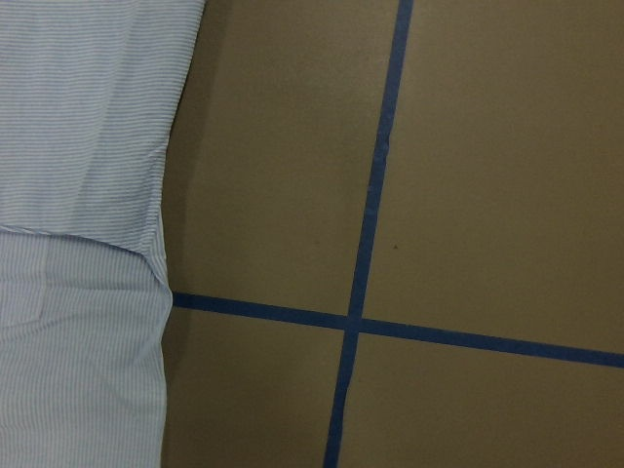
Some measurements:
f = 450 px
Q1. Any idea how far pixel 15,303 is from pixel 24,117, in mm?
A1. It's about 121 mm.

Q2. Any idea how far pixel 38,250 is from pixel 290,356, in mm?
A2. It's about 179 mm.

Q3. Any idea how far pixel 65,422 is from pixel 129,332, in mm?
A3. It's about 71 mm.

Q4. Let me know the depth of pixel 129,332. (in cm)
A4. It's about 29.4 cm away.

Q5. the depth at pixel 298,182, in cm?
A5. 30.8 cm.

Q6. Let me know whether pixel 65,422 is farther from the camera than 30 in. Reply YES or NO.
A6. NO

